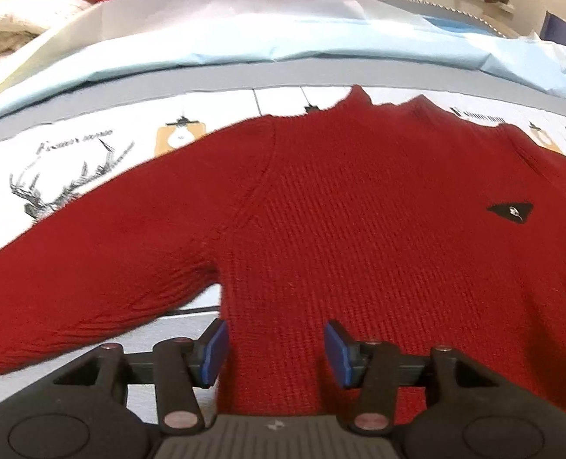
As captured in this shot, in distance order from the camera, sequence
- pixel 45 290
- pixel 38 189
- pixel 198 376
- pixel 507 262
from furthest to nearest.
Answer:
pixel 38 189, pixel 507 262, pixel 45 290, pixel 198 376

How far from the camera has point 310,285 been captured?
0.225 m

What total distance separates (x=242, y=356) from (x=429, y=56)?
0.643 m

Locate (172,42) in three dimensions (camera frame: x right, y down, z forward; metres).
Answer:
(-0.197, -0.344, 0.495)

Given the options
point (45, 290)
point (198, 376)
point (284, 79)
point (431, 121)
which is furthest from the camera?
point (284, 79)

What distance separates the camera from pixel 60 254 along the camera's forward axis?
0.232m

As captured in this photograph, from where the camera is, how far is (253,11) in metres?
0.566

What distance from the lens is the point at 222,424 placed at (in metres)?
0.058

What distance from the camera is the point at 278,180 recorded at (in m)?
0.280

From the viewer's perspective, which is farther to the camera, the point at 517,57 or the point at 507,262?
the point at 517,57

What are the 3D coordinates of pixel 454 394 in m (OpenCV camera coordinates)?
(0.042, 0.039, 0.063)

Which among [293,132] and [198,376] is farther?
[293,132]

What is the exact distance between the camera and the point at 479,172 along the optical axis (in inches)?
12.61

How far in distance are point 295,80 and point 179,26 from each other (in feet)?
0.986

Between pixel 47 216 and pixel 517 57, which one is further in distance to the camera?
pixel 517 57

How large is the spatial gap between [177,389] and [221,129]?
11.93 inches

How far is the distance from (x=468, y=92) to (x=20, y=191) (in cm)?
71.0

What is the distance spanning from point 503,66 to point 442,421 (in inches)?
32.48

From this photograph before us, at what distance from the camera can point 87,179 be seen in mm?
304

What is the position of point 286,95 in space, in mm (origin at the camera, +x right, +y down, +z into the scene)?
(5, -183, 418)

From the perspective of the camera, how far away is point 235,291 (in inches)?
8.64

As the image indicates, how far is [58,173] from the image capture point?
12.22 inches

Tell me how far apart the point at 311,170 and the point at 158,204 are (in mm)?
138
